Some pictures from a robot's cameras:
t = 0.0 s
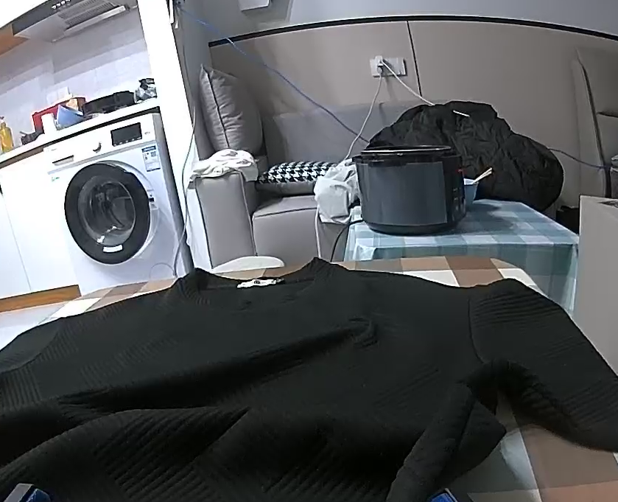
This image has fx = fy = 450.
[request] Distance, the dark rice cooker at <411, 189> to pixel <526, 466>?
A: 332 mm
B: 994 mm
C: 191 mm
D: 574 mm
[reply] B: 994 mm
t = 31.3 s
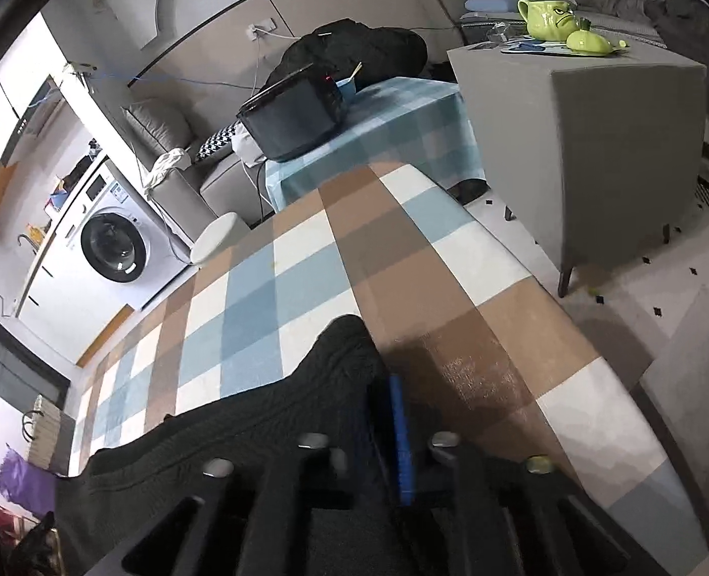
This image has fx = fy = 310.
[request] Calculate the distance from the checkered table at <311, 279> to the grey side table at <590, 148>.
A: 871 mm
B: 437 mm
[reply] B: 437 mm
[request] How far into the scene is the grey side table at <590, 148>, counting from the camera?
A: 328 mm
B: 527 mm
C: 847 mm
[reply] A: 328 mm
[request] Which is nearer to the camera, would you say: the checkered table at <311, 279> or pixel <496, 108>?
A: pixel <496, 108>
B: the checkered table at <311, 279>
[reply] B: the checkered table at <311, 279>
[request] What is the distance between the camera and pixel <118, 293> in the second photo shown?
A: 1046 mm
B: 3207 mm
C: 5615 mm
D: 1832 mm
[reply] D: 1832 mm
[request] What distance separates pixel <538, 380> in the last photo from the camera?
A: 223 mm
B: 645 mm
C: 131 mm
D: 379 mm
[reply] C: 131 mm
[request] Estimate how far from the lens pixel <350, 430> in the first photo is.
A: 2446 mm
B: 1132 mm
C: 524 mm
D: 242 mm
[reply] D: 242 mm
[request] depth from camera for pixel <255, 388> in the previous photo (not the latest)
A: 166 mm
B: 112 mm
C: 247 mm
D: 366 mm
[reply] D: 366 mm
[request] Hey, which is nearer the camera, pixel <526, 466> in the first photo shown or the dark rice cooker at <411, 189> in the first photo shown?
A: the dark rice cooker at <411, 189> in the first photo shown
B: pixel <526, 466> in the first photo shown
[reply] B: pixel <526, 466> in the first photo shown
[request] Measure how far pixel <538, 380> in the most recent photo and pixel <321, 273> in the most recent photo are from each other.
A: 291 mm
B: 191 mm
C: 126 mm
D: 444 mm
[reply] B: 191 mm
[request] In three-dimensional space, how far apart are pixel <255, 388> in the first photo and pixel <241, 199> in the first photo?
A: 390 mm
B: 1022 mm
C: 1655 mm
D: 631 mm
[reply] C: 1655 mm
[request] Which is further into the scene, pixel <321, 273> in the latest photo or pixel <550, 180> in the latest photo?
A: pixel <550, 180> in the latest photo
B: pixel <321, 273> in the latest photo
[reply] A: pixel <550, 180> in the latest photo
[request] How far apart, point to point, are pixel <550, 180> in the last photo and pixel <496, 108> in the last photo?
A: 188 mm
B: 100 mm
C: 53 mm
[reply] A: 188 mm
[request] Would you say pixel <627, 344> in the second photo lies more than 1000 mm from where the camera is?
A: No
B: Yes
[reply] A: No
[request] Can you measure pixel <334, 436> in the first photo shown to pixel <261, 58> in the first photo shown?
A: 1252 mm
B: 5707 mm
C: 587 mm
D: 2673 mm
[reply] D: 2673 mm
